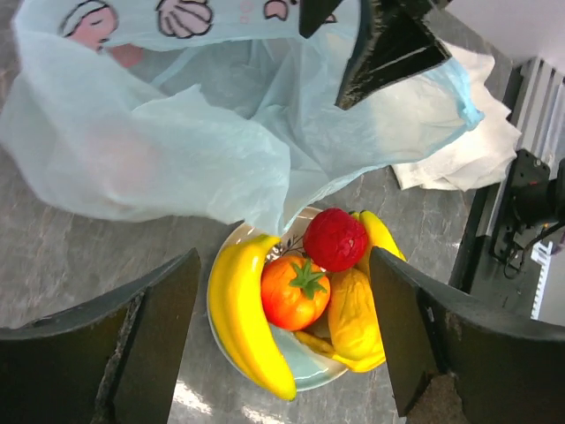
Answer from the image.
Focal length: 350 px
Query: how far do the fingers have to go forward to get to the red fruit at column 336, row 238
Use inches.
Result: 4.9 inches
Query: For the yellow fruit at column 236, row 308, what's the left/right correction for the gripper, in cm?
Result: left: 4.6 centimetres
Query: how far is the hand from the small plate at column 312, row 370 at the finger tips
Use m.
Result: 0.291 metres
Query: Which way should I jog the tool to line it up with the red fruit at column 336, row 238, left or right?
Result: right
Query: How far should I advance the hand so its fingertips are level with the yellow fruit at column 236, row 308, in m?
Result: 0.055 metres
